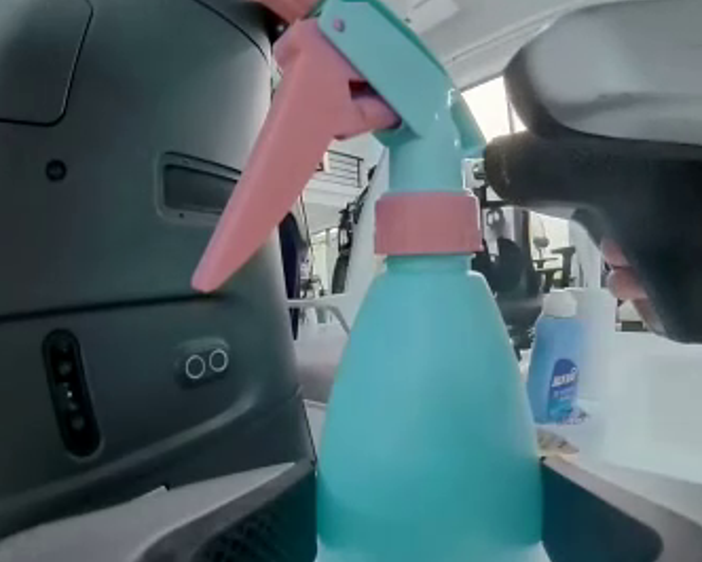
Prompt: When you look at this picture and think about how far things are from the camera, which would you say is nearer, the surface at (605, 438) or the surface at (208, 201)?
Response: surface at (605, 438)

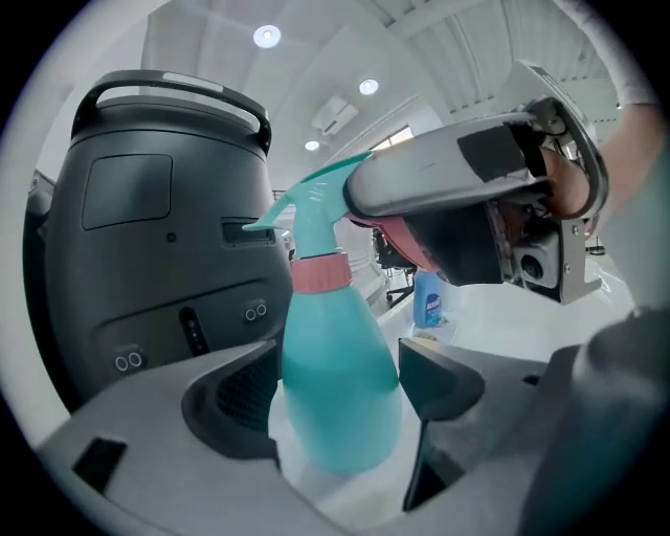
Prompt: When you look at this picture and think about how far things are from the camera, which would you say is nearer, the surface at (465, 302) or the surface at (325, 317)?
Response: surface at (325, 317)

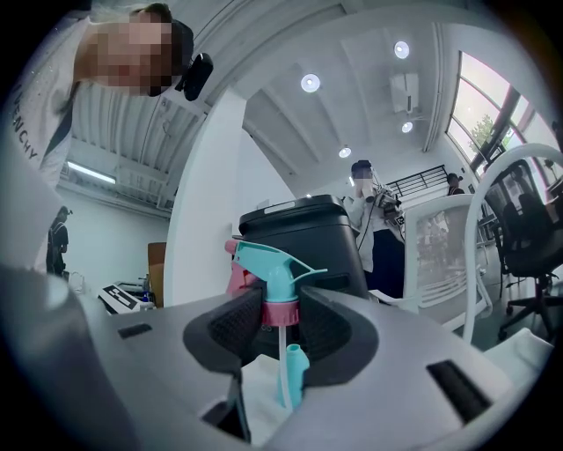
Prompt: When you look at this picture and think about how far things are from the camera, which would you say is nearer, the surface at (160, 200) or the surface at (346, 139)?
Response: surface at (160, 200)

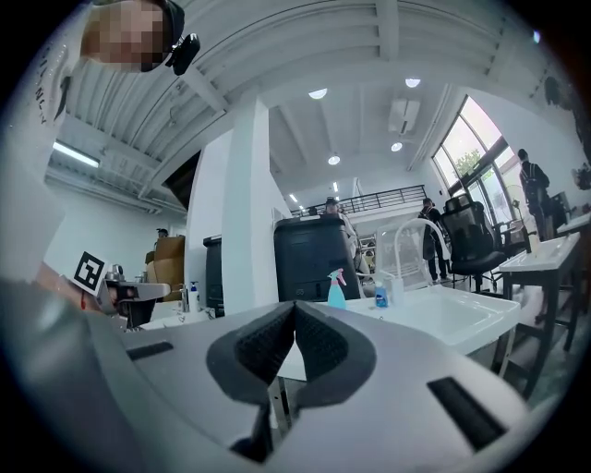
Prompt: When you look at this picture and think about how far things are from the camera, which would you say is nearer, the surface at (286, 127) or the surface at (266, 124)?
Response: surface at (266, 124)

